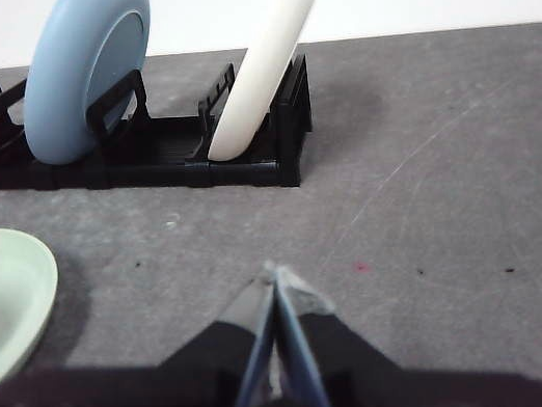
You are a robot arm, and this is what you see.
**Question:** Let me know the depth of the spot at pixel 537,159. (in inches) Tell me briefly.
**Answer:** About 15.0 inches.

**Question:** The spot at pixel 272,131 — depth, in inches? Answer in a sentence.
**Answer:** The camera is 15.5 inches from the spot at pixel 272,131.

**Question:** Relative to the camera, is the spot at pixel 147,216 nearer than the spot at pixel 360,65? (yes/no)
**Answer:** Yes

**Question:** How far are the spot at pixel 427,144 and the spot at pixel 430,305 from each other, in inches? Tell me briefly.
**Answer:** Around 7.7 inches, point to point.

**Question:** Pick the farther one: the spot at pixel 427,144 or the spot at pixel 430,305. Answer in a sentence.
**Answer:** The spot at pixel 427,144 is the farther one.

